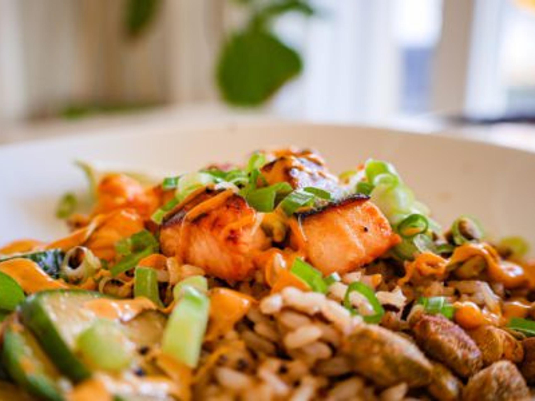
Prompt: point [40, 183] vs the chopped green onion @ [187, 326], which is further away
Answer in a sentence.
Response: Point [40, 183] is the farther one.

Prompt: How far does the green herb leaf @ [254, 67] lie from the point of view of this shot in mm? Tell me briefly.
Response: 754 millimeters from the camera.

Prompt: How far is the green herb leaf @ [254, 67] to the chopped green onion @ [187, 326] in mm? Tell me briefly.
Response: approx 537 millimeters

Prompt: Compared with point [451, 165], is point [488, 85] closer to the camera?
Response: no

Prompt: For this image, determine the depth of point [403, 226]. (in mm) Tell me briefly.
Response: About 283 millimeters.

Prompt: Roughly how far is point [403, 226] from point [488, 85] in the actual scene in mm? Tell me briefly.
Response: approx 494 millimeters

